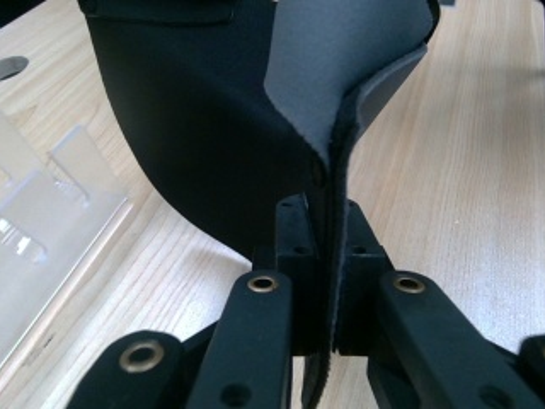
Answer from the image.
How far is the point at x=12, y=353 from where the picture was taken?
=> around 19.9 cm
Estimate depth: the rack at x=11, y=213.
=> around 18.0 cm
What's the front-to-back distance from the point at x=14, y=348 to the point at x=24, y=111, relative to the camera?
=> around 14.6 cm
